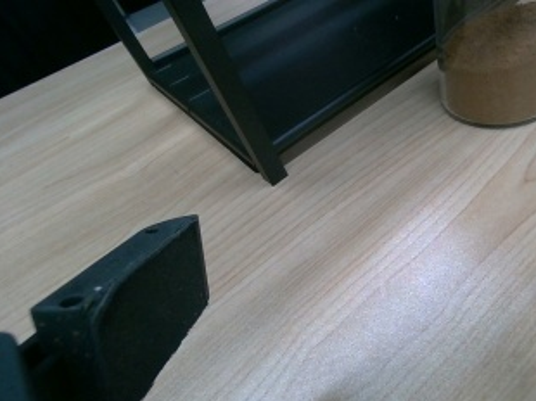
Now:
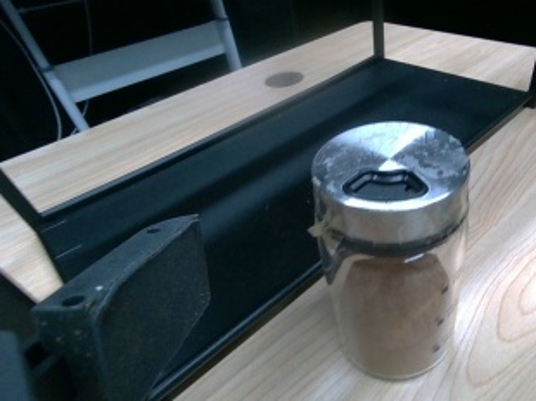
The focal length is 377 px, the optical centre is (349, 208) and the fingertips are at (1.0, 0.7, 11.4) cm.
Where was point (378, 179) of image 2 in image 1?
out of view
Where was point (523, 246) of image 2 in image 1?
out of view
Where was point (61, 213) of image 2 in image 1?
[168, 59]
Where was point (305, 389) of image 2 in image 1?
[413, 143]
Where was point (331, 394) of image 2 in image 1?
[440, 144]
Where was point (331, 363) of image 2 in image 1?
[438, 124]
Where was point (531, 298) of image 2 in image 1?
out of view
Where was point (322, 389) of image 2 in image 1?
[431, 141]
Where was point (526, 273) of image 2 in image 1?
out of view
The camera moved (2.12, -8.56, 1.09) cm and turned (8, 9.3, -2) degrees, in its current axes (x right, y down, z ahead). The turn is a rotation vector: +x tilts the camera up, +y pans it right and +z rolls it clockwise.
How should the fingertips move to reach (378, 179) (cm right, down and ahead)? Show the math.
Same point in image 1: out of view, so can't triangulate
Depth by eye ~ 12.5 cm
Right of the camera = (x - centre x) * depth / focal length = (378 - 349) * 12.5 / 377 = 1.0 cm
Down from the camera = (y - centre y) * depth / focal length = (179 - 208) * 12.5 / 377 = -1.0 cm
Offset = (right, down, depth) - fingertips = (1.0, -1.0, 12.5) - (1.0, 0.7, 11.4) = (0.0, -1.7, 1.1) cm
Between the fingers? no
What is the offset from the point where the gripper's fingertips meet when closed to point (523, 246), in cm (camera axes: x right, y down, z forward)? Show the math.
Same point in image 1: out of view, so can't triangulate
Depth by eye ~ 21.8 cm
Right of the camera = (x - centre x) * depth / focal length = (523 - 349) * 21.8 / 377 = 10.1 cm
Down from the camera = (y - centre y) * depth / focal length = (246 - 208) * 21.8 / 377 = 2.2 cm
Offset = (right, down, depth) - fingertips = (10.1, 2.2, 21.8) - (1.0, 0.7, 11.4) = (9.1, 1.5, 10.4) cm
Between the fingers? no
